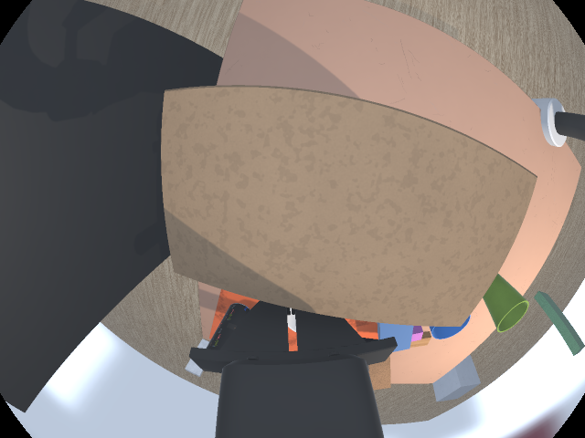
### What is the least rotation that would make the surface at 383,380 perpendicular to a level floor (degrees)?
Around 51°.

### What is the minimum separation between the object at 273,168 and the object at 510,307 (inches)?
Around 10.3 inches.

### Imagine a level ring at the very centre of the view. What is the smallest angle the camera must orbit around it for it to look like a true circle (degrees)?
Around 25°.

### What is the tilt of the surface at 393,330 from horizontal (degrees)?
Around 0°.

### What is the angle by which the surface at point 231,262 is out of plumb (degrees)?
Around 90°.

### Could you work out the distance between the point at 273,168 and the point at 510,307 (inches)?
Around 15.7 inches.

